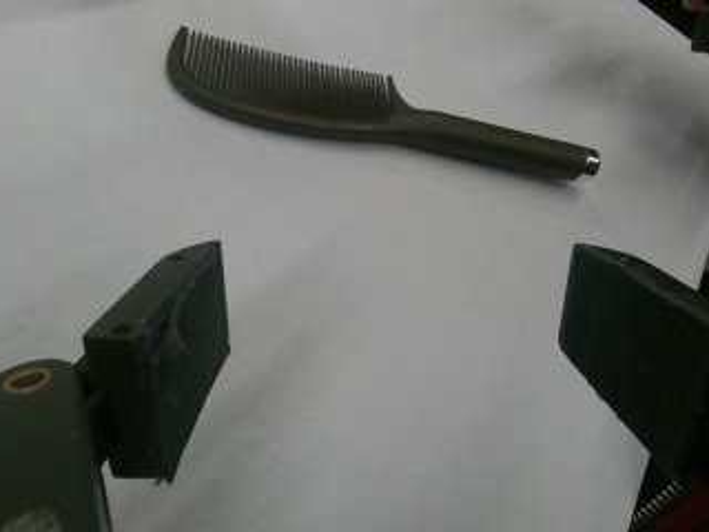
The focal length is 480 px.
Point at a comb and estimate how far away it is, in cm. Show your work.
Pixel: (364, 105)
Opposite edges: (167, 64), (598, 167)
Size in pixels = sqrt((598 - 167)**2 + (167 - 64)**2) = 443 px
Physical size ~ 21.7 cm
Distance = focal length * physical size / size in pixels = 480 * 21.7 / 443 = 23.5 cm
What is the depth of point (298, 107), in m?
0.214
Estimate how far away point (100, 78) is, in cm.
18.9
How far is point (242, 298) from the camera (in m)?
0.163
